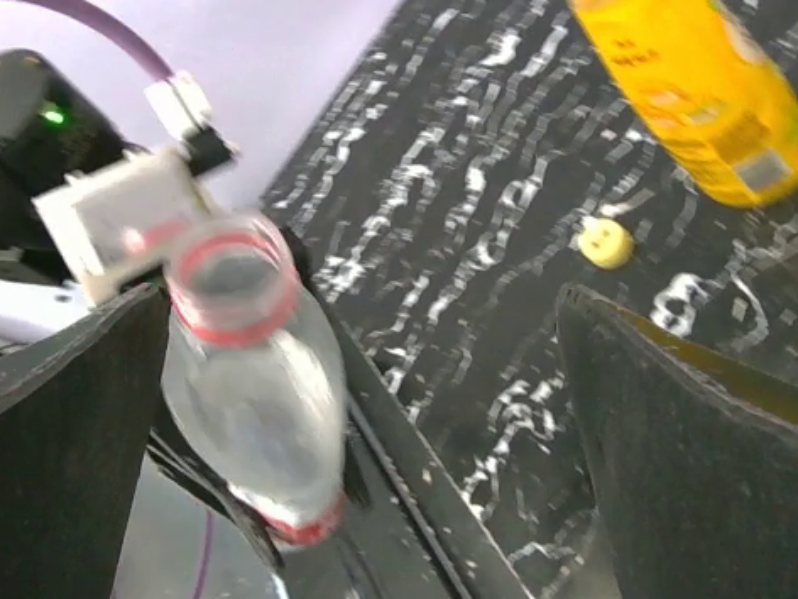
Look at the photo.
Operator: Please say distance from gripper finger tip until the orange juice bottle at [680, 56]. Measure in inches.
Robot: Around 8.9 in.
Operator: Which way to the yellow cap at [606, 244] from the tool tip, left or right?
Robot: Right.
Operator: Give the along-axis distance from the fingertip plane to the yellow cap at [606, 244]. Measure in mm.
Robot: Around 181 mm.
